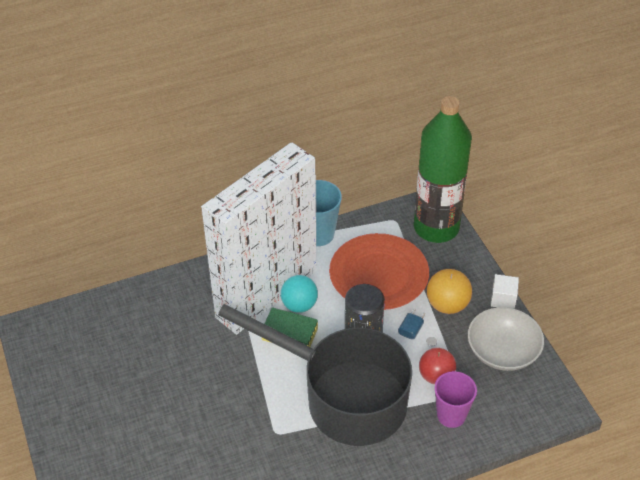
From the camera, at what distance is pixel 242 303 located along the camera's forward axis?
187.9 centimetres

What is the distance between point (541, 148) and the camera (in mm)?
3558

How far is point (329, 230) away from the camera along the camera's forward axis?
6.648 ft

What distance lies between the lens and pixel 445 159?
1899 mm

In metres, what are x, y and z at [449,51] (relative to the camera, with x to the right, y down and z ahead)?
(0.458, -0.666, 3.886)

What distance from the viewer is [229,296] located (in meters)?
1.851

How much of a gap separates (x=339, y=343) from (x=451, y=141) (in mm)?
395

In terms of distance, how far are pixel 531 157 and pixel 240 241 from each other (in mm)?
1957

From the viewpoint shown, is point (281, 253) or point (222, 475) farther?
point (281, 253)

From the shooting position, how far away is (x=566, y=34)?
3.946 metres

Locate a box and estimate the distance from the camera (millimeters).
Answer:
(262, 233), 1805 millimeters

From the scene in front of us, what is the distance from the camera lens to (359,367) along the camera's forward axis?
1.871 m

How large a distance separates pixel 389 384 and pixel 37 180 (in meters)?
1.961

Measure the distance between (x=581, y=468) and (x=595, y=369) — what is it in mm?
315

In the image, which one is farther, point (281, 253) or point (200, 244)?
point (200, 244)

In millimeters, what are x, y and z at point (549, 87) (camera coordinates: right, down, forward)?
(784, -521, 3755)

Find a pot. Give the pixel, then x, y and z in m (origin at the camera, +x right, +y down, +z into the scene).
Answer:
[347, 379], at (0.046, 0.235, 1.855)

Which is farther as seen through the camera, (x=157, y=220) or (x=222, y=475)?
(x=157, y=220)

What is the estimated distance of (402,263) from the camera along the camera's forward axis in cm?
202.4
